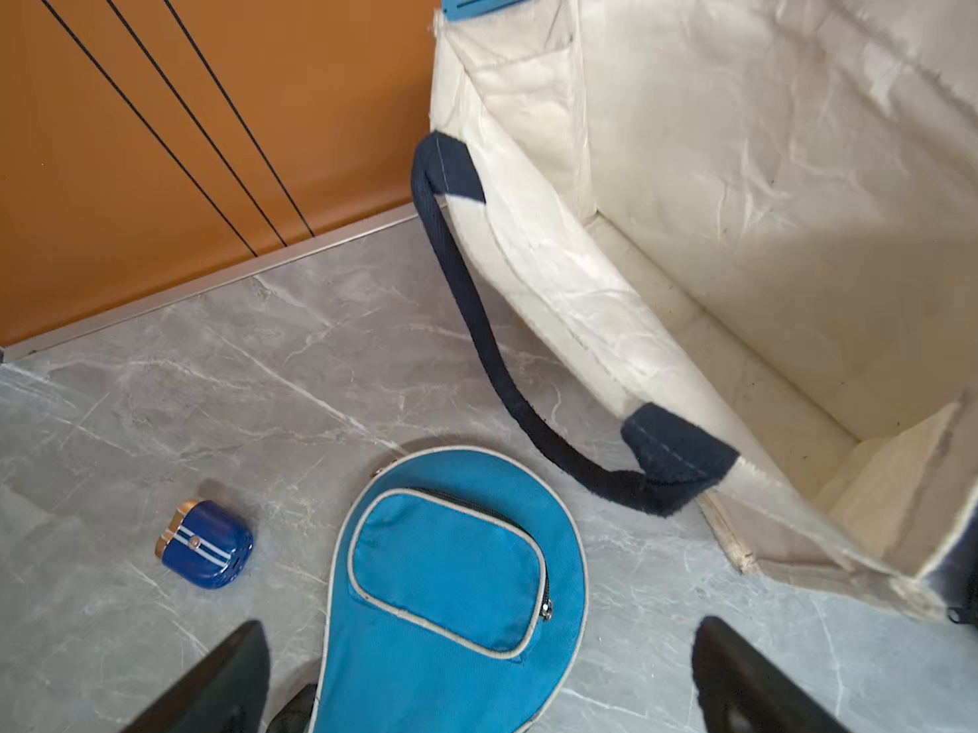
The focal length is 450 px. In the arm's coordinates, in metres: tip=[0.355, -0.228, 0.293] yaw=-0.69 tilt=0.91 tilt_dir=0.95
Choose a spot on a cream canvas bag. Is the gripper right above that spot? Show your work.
Cream canvas bag: pixel (826, 205)
Spot straight below the gripper: (514, 623)
Offset right in the image ≈ 0.192 m
Offset up in the image ≈ 0.209 m
Image right, in the arm's axes = (cos(yaw), sin(yaw)) = (cos(-0.69), sin(-0.69)) = (0.771, -0.637)
Image up, in the arm's axes = (-sin(yaw), cos(yaw)) = (0.637, 0.771)
Move = offset right × image right + offset up × image up = 0.192 × (0.771, -0.637) + 0.209 × (0.637, 0.771) = (0.281, 0.039) m
Goal = tip + move = (0.355, -0.228) + (0.281, 0.039) = (0.636, -0.189) m
Length of the move = √(0.281² + 0.039²) = 0.284 m
Lined up (within 0.02 m)? 0.284 ≥ 0.02, so no
